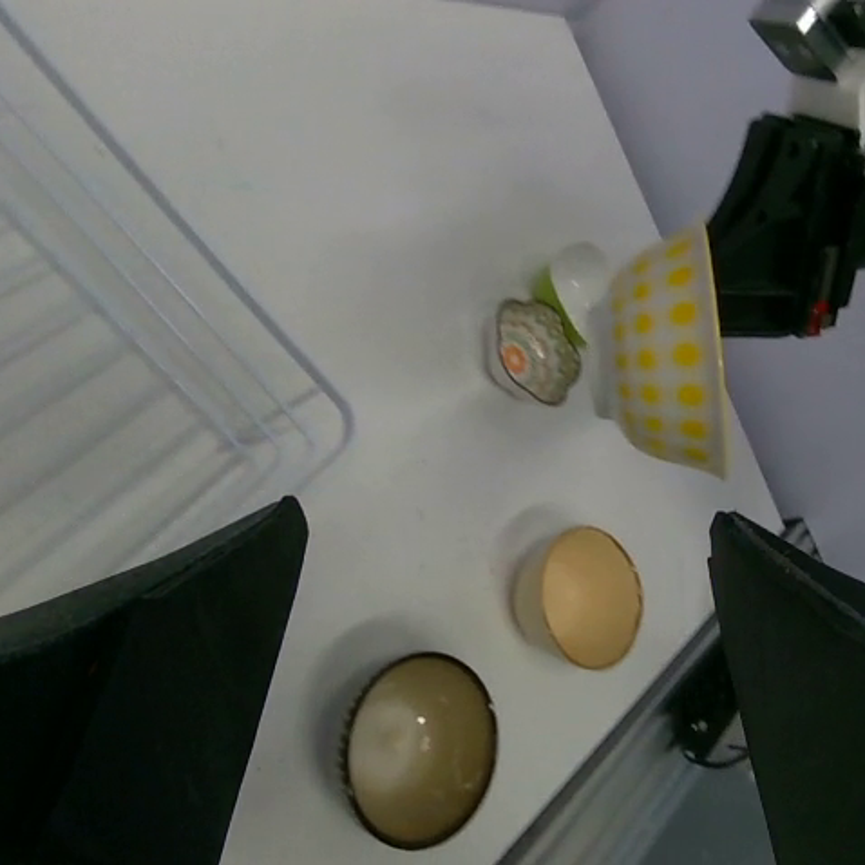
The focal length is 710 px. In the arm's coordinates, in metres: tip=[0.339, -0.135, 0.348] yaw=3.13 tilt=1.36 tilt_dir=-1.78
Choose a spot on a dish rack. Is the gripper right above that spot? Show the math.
Dish rack: at (140, 408)
Where the gripper would land: (107, 646)
Gap right in the picture ≈ -0.015 m (measured parallel to the ground, though from here the point appears right of the landing spot)
Gap up in the picture ≈ 0.137 m
Picture right, in the arm's axes = (cos(yaw), sin(yaw)) = (cos(3.13), sin(3.13)) = (-1.000, 0.012)
Picture up, in the arm's axes = (-sin(yaw), cos(yaw)) = (-0.012, -1.000)
Move = gap right × picture right + gap up × picture up = -0.015 × (-1.000, 0.012) + 0.137 × (-0.012, -1.000) = (0.013, -0.137) m
Target = tip + move = (0.339, -0.135) + (0.013, -0.137) = (0.352, -0.272) m
Distance to move = √(0.013² + (-0.137)²) = 0.138 m
Lined up (within 0.02 m)? 0.138 ≥ 0.02, so no
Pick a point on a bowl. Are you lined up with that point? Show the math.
Bowl: at (420, 741)
Where the gripper would land: (107, 646)
Gap right in the picture ≈ 0.201 m
Gap up in the picture ≈ -0.044 m
Picture right, in the arm's axes = (cos(yaw), sin(yaw)) = (cos(3.13), sin(3.13)) = (-1.000, 0.012)
Picture up, in the arm's axes = (-sin(yaw), cos(yaw)) = (-0.012, -1.000)
Move = gap right × picture right + gap up × picture up = 0.201 × (-1.000, 0.012) + (-0.044) × (-0.012, -1.000) = (-0.200, 0.046) m
Target = tip + move = (0.339, -0.135) + (-0.200, 0.046) = (0.139, -0.089) m
Distance to move = √((-0.200)² + 0.046²) = 0.205 m
Lined up (within 0.02 m)? 0.205 ≥ 0.02, so no
